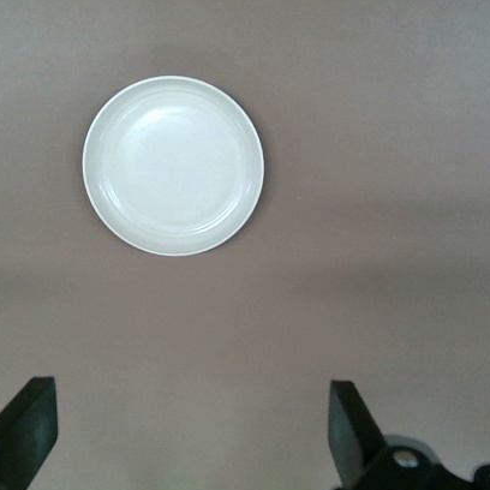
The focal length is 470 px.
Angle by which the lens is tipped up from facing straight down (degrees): 17°
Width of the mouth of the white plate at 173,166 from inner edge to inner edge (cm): 18 cm
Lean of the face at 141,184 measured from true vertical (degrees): 88°
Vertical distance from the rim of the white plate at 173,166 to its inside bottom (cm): 2 cm
